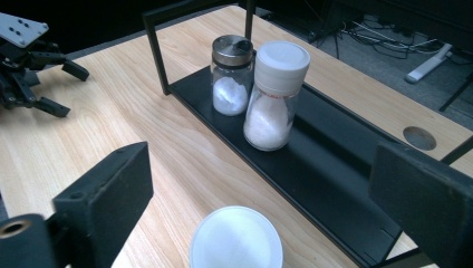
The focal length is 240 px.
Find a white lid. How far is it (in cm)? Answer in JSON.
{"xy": [282, 58], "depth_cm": 23.6}
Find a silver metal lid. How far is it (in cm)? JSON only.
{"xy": [232, 47], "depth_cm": 30.0}
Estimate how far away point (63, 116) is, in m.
0.36
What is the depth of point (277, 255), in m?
0.13
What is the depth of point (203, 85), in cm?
40.6
